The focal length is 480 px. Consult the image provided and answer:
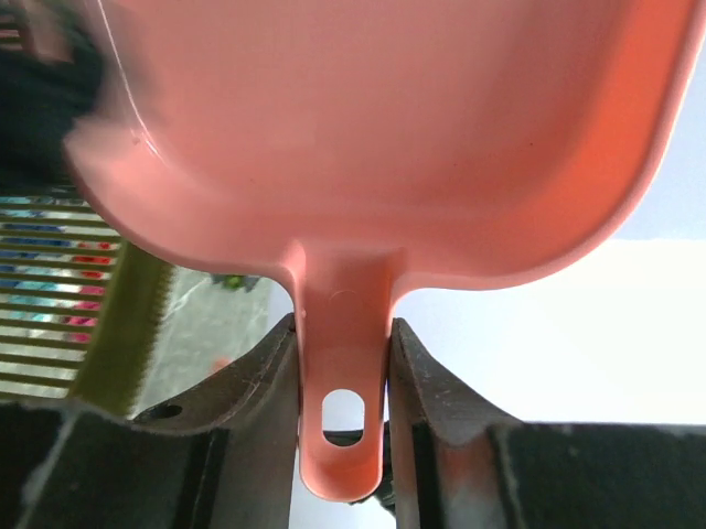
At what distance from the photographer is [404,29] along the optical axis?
0.391ft

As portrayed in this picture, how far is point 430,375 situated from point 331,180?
0.218 feet

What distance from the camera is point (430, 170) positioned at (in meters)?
0.133

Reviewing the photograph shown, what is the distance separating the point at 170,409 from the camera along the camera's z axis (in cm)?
7.6

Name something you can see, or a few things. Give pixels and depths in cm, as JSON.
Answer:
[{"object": "pink dustpan", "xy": [398, 132], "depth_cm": 13.0}]

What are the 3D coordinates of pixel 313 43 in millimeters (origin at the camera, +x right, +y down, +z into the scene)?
(-10, -57, 123)

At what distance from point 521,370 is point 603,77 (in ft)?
3.139

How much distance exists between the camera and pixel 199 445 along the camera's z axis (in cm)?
5.3

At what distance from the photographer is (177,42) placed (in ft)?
0.409

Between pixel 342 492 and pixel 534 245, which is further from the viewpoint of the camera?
pixel 342 492

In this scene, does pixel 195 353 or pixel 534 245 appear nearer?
pixel 534 245

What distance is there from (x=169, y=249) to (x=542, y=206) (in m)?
0.098

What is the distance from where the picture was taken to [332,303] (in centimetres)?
12.7

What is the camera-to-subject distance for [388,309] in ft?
0.410

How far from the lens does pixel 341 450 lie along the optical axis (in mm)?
138

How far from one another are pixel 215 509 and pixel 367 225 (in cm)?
8.6

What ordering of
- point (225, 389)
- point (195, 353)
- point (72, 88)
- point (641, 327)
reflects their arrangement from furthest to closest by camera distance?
1. point (641, 327)
2. point (195, 353)
3. point (72, 88)
4. point (225, 389)

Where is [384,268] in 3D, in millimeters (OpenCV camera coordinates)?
(8, 1, 124)
